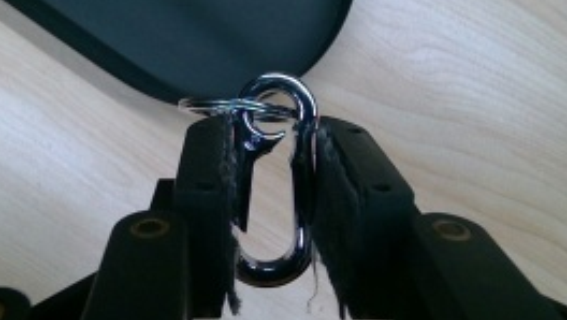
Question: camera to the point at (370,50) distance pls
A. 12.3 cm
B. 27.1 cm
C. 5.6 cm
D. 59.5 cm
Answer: B.

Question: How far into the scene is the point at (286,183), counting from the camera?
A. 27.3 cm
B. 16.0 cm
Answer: A.

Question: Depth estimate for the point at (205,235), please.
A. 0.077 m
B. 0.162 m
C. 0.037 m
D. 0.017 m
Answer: A.

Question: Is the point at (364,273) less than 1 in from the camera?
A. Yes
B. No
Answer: B.

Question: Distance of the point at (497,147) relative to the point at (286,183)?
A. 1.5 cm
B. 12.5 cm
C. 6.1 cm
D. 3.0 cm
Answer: B.

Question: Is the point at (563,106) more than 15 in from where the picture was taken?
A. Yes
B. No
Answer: B.

